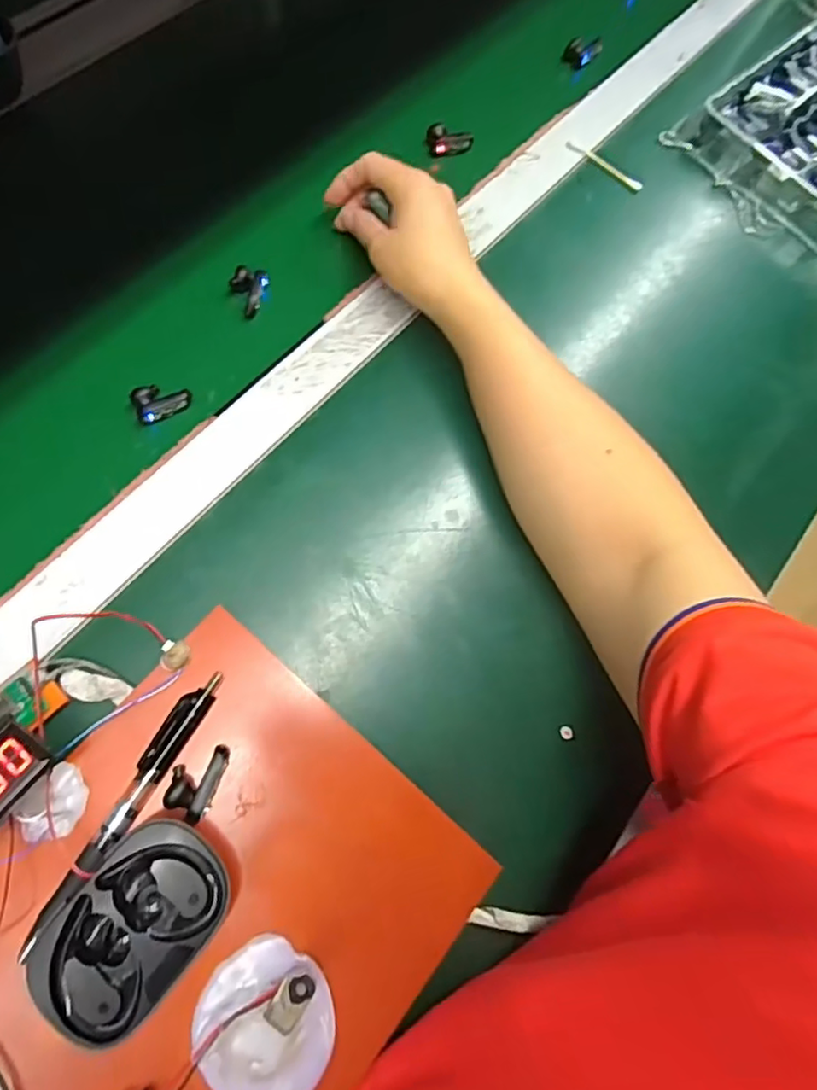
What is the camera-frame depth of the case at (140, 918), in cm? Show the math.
Opposite edges: (205, 840), (52, 1025)
Real size across the view ≈ 10.7 cm
Apparent size = √((205 − 52)² + (1025 − 840)²) = 240 px
Focal length ≈ 610 px
Depth = focal length × real size ÷ apparent size = 610 × 10.7 ÷ 240 = 27.2 cm
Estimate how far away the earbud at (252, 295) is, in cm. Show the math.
Opposite edges: (246, 266), (246, 319)
Real size across the view ≈ 3.8 cm
Apparent size = 319 − 266 = 53 px
Depth = focal length × real size ÷ apparent size = 610 × 3.8 ÷ 53 = 43.7 cm
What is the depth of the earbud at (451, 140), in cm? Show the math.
Opposite edges: (424, 141), (473, 141)
Real size across the view ≈ 4.0 cm
Apparent size = 473 − 424 = 49 px
Depth = focal length × real size ÷ apparent size = 610 × 4.0 ÷ 49 = 49.8 cm
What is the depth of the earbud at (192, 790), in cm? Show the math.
Opposite edges: (223, 744), (188, 823)
Real size across the view ≈ 4.3 cm
Apparent size = √((223 − 188)² + (823 − 744)²) = 86 px
Depth = focal length × real size ÷ apparent size = 610 × 4.3 ÷ 86 = 30.5 cm
